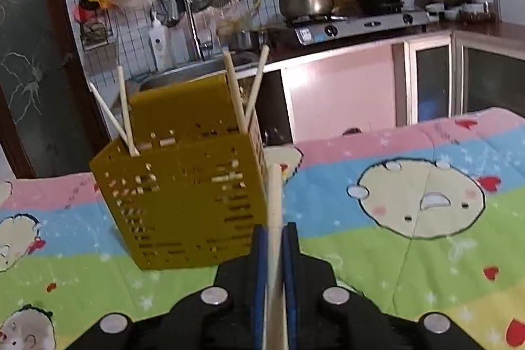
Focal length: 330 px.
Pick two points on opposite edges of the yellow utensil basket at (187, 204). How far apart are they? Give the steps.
Actual span: about 18.3 cm
Edges: (161, 87), (201, 266)
Span in pixels = sqrt((201 - 161)^2 + (266 - 87)^2) = 183 px
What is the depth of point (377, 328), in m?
0.06
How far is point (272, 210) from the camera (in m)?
0.13
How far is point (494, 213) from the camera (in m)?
0.27
